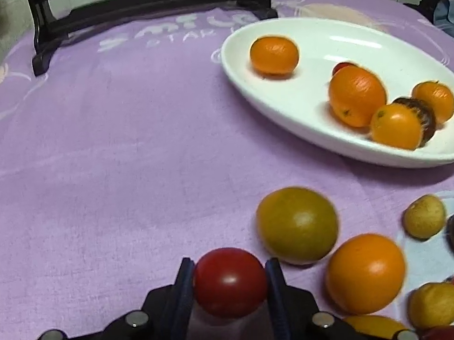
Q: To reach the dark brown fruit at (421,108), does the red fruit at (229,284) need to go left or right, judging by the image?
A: right
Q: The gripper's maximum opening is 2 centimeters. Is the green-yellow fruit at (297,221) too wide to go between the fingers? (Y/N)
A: Y
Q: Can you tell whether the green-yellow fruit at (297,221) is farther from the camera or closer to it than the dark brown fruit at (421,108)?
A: closer
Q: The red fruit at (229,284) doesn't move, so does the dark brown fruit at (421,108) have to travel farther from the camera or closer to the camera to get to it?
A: closer
